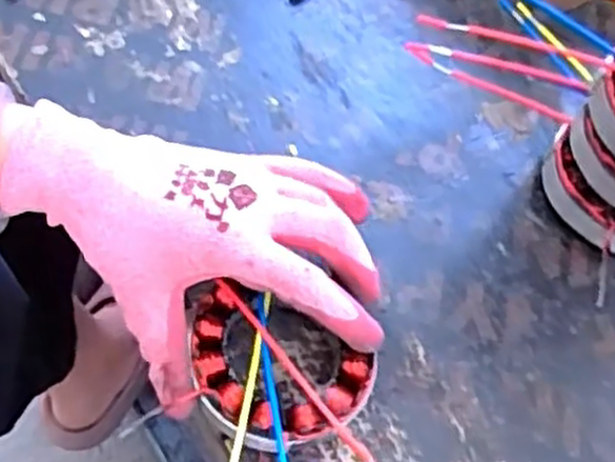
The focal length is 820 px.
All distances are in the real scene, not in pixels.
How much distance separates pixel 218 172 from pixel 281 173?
39mm

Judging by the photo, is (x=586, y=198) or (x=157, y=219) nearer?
(x=157, y=219)

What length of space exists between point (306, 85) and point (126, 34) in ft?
0.375

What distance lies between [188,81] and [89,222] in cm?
16.0

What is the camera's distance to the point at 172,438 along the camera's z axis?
781mm

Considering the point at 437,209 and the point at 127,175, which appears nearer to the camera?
the point at 127,175

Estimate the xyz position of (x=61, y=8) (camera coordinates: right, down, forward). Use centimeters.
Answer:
(-15.2, -13.8, 49.3)

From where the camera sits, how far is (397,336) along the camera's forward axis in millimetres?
426

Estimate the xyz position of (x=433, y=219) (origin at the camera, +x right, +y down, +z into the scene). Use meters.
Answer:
(0.069, -0.007, 0.465)

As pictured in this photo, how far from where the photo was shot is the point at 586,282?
458mm

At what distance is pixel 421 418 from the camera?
0.410 m

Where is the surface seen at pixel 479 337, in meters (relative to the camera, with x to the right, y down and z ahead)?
(0.087, 0.054, 0.432)

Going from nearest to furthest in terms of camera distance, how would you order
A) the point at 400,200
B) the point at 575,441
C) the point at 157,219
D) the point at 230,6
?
the point at 157,219, the point at 575,441, the point at 400,200, the point at 230,6

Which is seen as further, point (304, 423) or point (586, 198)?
point (586, 198)

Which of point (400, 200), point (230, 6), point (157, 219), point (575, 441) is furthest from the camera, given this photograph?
point (230, 6)

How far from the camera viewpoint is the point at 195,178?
36.0 cm

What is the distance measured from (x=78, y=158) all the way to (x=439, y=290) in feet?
0.667

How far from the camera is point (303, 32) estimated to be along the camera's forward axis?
515 mm

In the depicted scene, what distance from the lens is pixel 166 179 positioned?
35.6 centimetres

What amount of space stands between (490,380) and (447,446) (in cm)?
4.1

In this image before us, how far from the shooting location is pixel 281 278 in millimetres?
357

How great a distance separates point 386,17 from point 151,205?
25.1 centimetres

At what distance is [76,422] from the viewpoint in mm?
753
